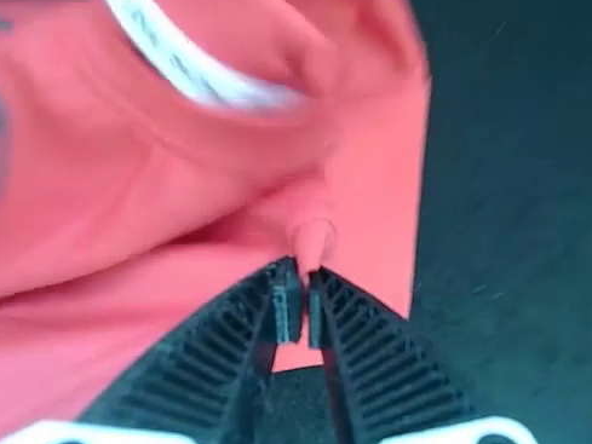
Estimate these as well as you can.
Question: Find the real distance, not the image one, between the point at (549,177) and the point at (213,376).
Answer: 16.0 centimetres

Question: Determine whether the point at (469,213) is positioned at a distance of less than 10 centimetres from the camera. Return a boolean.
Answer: false

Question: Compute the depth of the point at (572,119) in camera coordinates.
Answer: 20.1 centimetres

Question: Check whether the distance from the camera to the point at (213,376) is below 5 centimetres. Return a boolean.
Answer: false

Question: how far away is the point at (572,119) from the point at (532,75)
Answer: 2.2 centimetres

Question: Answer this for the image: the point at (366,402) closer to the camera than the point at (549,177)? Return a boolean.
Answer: true

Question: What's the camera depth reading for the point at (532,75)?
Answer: 20.0 centimetres

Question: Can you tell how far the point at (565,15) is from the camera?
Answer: 19.8 centimetres

